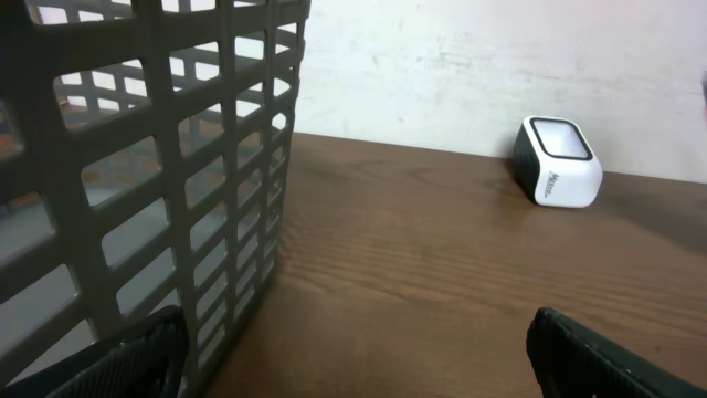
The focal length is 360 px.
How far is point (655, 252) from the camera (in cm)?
42.7
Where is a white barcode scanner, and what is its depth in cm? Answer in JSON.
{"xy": [556, 161], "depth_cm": 45.5}
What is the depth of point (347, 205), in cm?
44.5
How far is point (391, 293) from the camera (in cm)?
32.9
